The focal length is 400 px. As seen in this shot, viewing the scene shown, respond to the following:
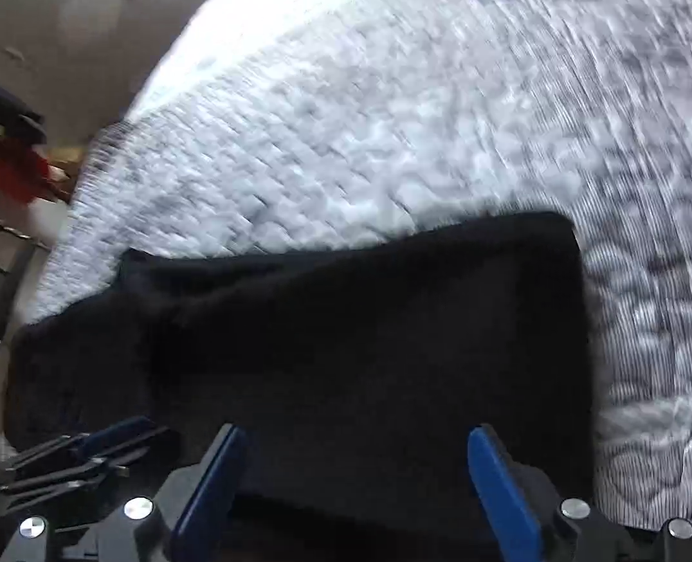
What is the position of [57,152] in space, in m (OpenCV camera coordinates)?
(-1.810, -0.881, 1.915)

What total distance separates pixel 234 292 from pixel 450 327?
0.124 meters

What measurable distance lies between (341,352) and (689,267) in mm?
172

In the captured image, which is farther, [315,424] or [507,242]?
[315,424]

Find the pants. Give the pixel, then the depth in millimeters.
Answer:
[356, 355], 176 millimeters

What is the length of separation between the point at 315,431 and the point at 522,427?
9.3cm

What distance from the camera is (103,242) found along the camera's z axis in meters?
0.470

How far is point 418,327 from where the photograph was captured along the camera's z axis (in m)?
0.163

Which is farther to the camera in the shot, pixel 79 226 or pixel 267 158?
pixel 79 226

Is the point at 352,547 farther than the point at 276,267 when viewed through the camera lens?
No

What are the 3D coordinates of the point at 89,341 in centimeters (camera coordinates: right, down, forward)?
(-24.6, 4.9, 31.6)

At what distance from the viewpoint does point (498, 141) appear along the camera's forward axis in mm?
210

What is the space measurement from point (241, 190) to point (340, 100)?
0.115 metres

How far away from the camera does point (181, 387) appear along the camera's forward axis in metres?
0.235

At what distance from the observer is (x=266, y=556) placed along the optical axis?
0.164m

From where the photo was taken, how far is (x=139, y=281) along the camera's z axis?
0.299 metres

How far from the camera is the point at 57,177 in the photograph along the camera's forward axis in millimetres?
1774

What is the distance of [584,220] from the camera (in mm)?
163
